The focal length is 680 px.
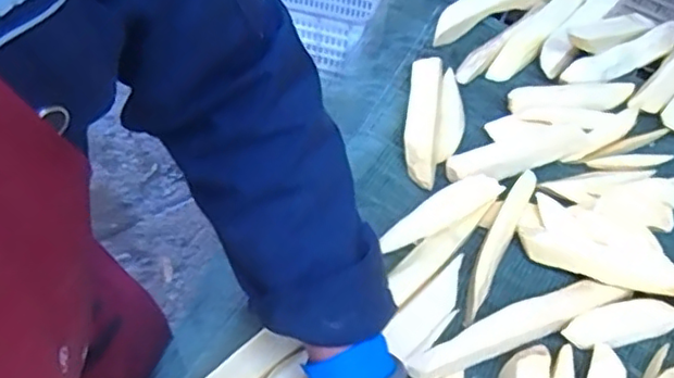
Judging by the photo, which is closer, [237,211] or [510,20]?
[237,211]

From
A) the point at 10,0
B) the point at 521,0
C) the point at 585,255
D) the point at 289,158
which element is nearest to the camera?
the point at 10,0

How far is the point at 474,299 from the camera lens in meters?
0.588

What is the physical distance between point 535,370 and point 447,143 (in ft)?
0.791

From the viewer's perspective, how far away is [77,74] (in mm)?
268

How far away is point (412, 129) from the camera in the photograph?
68.1 cm

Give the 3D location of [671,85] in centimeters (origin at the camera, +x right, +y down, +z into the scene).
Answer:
(37.3, -11.6, 75.8)

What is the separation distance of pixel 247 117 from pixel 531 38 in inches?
19.49

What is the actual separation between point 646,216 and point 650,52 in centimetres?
23.8

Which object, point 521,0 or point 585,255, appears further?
point 521,0

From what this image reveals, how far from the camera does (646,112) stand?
2.419 ft

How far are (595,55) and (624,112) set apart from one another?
0.077 meters

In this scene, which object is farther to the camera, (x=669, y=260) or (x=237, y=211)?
(x=669, y=260)

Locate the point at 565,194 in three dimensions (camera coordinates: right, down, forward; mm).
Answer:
(223, 6, 661)

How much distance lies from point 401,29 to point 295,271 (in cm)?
46.0

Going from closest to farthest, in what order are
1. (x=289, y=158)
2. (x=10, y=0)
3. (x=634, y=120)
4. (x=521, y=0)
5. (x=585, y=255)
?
1. (x=10, y=0)
2. (x=289, y=158)
3. (x=585, y=255)
4. (x=634, y=120)
5. (x=521, y=0)

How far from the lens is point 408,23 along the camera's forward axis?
0.813 meters

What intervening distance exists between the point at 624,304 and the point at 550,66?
29.6cm

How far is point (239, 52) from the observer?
37.1 centimetres

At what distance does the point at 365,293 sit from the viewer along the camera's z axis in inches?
17.23

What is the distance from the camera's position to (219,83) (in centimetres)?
37.9

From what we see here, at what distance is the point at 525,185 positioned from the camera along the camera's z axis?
64.9 centimetres

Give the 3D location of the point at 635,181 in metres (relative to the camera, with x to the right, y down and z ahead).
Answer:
(0.297, -0.007, 0.676)
